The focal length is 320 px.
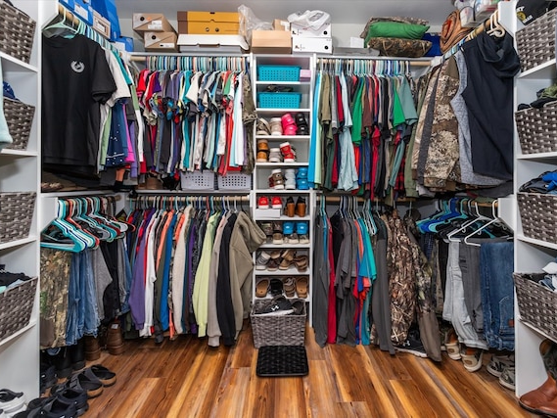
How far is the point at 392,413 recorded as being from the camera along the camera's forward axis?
1.57 metres

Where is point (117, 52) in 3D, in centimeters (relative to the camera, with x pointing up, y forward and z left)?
(102, 214, 105)

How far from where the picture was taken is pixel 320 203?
8.38ft

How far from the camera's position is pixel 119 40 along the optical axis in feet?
7.93

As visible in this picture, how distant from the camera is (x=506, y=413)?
5.10 ft

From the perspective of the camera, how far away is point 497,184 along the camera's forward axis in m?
1.74

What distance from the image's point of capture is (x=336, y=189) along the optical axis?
2.36 m

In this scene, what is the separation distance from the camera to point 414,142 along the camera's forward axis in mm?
2052

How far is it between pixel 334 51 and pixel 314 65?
237 mm

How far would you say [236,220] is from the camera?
226 centimetres

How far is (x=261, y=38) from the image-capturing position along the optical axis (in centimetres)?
233

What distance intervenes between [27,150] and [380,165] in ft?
6.74

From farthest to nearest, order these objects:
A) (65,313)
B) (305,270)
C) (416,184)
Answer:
(305,270) → (416,184) → (65,313)

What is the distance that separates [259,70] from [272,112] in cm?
33

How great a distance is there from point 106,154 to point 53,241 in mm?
560

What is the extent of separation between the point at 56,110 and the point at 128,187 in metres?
0.83

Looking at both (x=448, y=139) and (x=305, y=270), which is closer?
(x=448, y=139)

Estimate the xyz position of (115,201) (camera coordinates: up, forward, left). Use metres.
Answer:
(0.06, 2.39, 1.19)

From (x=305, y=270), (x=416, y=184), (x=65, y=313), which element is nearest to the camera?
(x=65, y=313)

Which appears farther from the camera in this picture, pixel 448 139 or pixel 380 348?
pixel 380 348

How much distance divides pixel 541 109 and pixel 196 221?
80.6 inches

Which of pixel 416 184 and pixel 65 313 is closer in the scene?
pixel 65 313

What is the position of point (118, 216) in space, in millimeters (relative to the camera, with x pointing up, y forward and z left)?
(-57, 2395, 1161)
